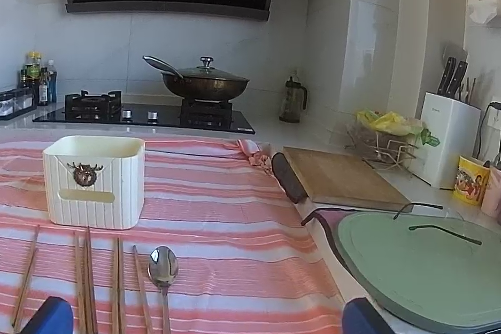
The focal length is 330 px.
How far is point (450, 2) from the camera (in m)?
0.657
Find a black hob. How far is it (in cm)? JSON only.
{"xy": [82, 107], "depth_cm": 112.7}
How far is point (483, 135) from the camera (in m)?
0.657
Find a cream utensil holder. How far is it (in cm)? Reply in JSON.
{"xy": [94, 175], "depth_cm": 49.2}
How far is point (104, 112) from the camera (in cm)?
114.0
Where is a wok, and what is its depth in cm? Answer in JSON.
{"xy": [207, 83], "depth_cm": 105.2}
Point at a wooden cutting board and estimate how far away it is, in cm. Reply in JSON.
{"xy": [340, 180], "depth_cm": 63.1}
